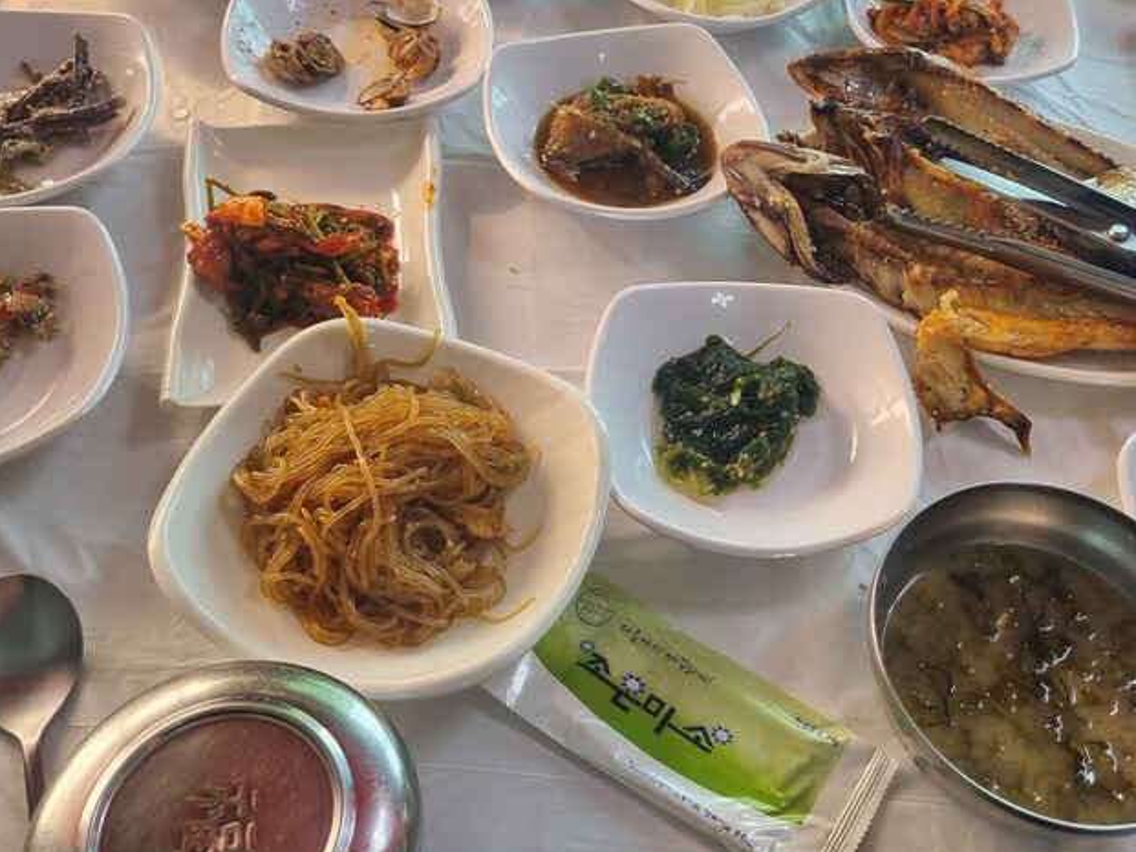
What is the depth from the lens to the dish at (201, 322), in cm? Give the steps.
Opposite edges: (169, 327), (456, 329)
True size across the view ~ 13.0 cm
Size in pixels = sqrt((456 - 169)**2 + (329 - 327)**2) = 287 px
Focal length ~ 1240 px
Distance from the camera = focal length * true size / size in pixels = 1240 * 13.0 / 287 = 56.2 cm
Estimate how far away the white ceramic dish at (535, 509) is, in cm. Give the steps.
Opposite edges: (155, 509), (608, 509)
True size across the view ~ 16.5 cm
Size in pixels = 608 - 155 = 453 px
Distance from the camera = focal length * true size / size in pixels = 1240 * 16.5 / 453 = 45.2 cm
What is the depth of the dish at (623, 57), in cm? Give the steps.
Opposite edges: (484, 124), (767, 124)
True size across the view ~ 13.8 cm
Size in pixels = 767 - 484 = 283 px
Distance from the camera = focal length * true size / size in pixels = 1240 * 13.8 / 283 = 60.5 cm
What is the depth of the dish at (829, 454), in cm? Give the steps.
Opposite edges: (597, 418), (921, 418)
True size across the view ~ 13.1 cm
Size in pixels = 921 - 597 = 324 px
Distance from the camera = focal length * true size / size in pixels = 1240 * 13.1 / 324 = 50.1 cm
